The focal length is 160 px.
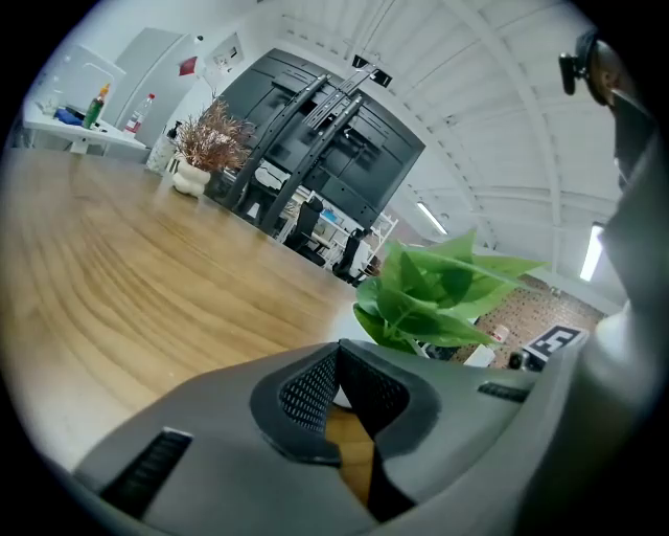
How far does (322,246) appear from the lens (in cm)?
233.5

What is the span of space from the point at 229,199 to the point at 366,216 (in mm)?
653

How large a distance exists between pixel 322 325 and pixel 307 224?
1.884m

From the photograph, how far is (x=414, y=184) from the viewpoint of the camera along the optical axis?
10.271 ft

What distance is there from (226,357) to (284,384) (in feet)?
0.279

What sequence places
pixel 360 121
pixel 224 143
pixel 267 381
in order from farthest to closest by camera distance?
pixel 360 121
pixel 224 143
pixel 267 381

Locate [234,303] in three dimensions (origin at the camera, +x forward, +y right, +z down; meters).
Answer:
(0.163, -0.117, 0.043)

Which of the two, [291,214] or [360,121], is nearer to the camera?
[360,121]

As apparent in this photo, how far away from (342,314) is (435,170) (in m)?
3.214

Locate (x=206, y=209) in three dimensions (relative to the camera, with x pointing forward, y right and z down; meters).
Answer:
(0.336, -0.340, -0.149)

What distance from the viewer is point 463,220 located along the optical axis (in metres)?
2.931

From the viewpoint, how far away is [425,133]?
1.644 meters

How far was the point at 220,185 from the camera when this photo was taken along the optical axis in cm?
185.7

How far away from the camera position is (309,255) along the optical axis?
1.961m

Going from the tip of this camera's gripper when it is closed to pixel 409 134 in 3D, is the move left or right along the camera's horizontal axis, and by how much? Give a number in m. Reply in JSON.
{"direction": "right", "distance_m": 0.426}

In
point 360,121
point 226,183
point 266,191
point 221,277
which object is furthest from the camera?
point 226,183

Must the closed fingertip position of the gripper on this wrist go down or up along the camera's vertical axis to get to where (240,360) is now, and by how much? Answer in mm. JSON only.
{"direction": "down", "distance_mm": 27}

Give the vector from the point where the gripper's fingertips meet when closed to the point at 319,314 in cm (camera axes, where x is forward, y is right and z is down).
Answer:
(15.7, -3.6, 3.1)

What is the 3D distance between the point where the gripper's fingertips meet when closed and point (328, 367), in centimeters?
2.7

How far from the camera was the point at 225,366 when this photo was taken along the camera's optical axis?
0.096 meters

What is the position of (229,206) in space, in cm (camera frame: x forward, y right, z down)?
(57.9, -45.4, -25.5)

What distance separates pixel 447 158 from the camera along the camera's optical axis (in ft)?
5.974

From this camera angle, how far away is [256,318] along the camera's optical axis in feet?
0.544

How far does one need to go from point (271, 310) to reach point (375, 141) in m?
0.836

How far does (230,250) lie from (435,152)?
2.750m

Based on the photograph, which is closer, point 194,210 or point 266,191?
point 194,210
